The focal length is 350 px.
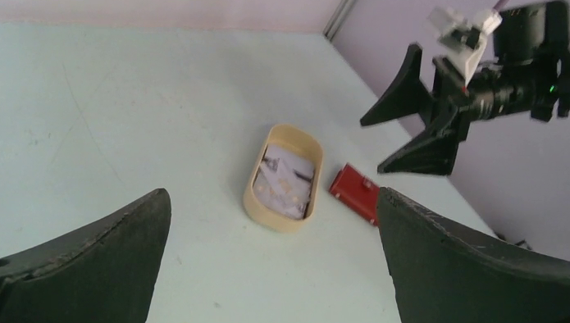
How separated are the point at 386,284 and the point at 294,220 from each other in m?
0.190

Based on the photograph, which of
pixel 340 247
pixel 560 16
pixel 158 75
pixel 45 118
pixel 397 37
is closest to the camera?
pixel 560 16

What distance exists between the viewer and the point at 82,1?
0.583m

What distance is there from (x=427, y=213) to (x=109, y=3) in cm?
68.3

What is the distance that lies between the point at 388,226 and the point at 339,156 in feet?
1.814

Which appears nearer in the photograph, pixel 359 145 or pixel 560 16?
pixel 560 16

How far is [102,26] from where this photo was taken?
62.2cm

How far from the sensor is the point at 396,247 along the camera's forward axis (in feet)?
0.416

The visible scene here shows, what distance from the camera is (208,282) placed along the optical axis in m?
0.430

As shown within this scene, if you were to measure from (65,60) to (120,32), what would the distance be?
0.129m

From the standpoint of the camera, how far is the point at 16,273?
63 millimetres

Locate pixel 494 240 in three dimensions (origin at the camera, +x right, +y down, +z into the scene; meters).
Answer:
(0.053, 0.020, 0.091)

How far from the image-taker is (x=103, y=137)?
48.7 centimetres

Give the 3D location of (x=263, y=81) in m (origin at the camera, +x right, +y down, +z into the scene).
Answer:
(-0.045, -0.166, 0.728)

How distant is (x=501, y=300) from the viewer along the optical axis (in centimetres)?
6.9

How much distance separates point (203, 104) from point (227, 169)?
0.139 metres

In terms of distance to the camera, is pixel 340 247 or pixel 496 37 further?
pixel 340 247

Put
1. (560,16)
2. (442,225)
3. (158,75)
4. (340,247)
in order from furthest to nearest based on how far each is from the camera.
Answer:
(158,75) → (340,247) → (560,16) → (442,225)

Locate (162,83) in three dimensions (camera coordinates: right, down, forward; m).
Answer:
(-0.212, -0.136, 0.600)

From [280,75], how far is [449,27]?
46.9 centimetres

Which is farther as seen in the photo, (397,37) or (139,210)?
(397,37)

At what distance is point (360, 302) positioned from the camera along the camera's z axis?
508 millimetres

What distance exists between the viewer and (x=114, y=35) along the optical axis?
62.2cm
